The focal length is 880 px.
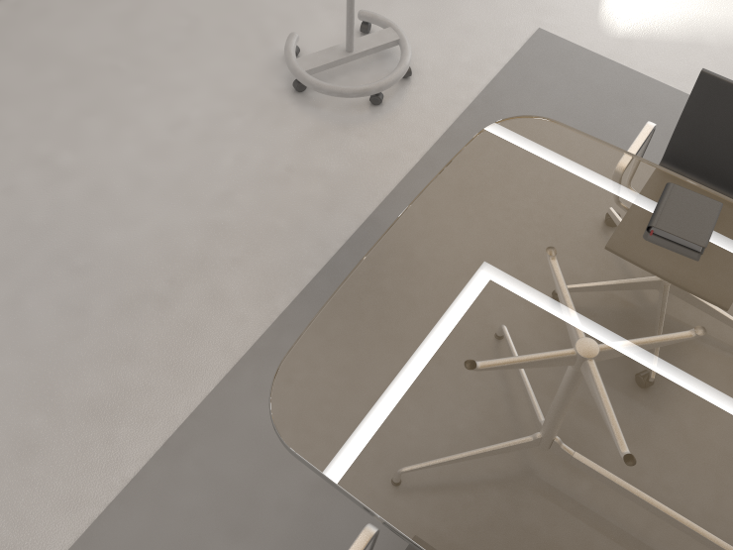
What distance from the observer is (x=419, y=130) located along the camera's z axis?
3626 mm

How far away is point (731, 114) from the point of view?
273 cm

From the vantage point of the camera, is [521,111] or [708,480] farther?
[521,111]

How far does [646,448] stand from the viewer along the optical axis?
2.05 metres

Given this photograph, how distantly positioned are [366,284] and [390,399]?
0.34 meters

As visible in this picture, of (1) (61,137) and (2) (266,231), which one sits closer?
(2) (266,231)

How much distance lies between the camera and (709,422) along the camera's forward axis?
6.87ft

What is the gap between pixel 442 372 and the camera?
2.15m

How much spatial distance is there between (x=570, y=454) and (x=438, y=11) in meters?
2.61

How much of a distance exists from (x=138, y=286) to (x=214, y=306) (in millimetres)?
289

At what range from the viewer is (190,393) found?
2903 millimetres

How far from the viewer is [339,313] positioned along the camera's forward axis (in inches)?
88.3

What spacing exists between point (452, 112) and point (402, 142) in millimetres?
278

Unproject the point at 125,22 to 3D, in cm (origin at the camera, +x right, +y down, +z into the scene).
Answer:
(-109, -114, 396)

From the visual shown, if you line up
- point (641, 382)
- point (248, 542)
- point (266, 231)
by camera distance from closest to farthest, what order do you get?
point (641, 382)
point (248, 542)
point (266, 231)

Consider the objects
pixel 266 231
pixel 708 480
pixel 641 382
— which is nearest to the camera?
pixel 708 480

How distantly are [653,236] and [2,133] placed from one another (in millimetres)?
2569

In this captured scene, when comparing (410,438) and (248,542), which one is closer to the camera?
(410,438)

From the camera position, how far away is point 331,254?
3.25 m

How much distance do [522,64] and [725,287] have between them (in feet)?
6.02

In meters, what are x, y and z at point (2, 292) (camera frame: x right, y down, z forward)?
(-1.28, 0.06, 3.11)

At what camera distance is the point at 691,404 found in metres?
2.12

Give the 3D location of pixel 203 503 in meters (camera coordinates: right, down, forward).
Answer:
(-0.50, 0.70, 2.69)
